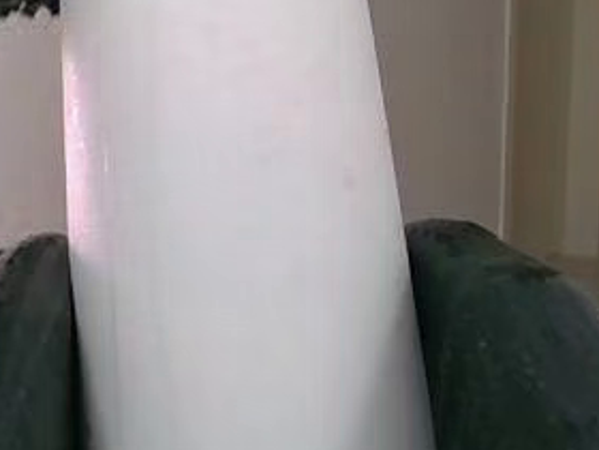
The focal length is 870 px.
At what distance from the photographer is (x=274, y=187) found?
8.0 cm

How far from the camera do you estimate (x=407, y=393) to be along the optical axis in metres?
0.081

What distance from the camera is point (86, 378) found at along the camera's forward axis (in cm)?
7.9

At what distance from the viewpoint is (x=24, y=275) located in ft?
0.261

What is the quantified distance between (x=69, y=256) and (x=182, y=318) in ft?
0.053

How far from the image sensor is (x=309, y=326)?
0.078 m

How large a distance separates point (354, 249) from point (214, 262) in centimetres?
1.3

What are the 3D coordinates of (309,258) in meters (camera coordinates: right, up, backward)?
(0.001, -0.003, -0.079)

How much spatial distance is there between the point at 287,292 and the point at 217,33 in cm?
2.5

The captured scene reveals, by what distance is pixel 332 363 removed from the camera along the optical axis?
0.078 meters

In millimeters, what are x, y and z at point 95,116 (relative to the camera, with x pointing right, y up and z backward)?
(-20, 11, -83)

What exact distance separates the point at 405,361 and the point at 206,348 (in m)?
0.019

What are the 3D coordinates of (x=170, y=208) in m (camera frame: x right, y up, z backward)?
(-0.012, 0.001, -0.079)

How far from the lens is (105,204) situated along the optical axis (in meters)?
0.081

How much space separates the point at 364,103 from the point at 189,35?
1.9cm

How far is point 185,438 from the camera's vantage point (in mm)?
75

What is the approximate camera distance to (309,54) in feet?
0.273

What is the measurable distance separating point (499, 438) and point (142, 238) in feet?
0.113
